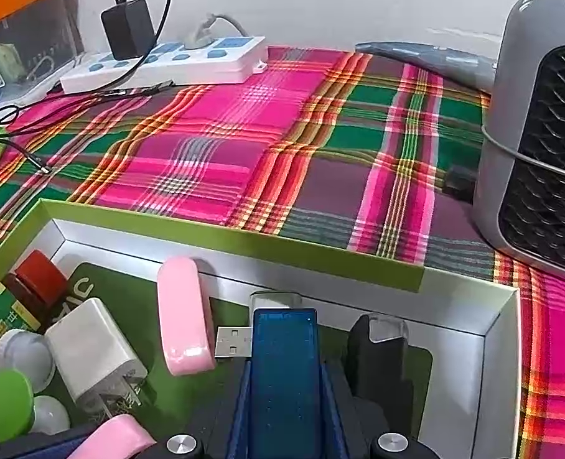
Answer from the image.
Input: Find the distance between the blue USB stick seen at (x=284, y=386) and the camera.
Options: 183 millimetres | 109 millimetres
Output: 109 millimetres
Input: How far is the green-rimmed tray seen at (x=234, y=234) from where the picture was taken?
Options: 152 millimetres | 99 millimetres
Output: 152 millimetres
Input: quick check: point (x=28, y=399) or point (x=163, y=247) closer to cam?
Options: point (x=28, y=399) | point (x=163, y=247)
Output: point (x=28, y=399)
Input: What is the range offset of point (x=226, y=207) behind point (x=106, y=438)?
Options: 110 millimetres | 159 millimetres | 76 millimetres
Output: 110 millimetres
Input: Depth comparison between point (x=509, y=119) and point (x=66, y=157): which is farther?
Options: point (x=66, y=157) | point (x=509, y=119)
Output: point (x=66, y=157)
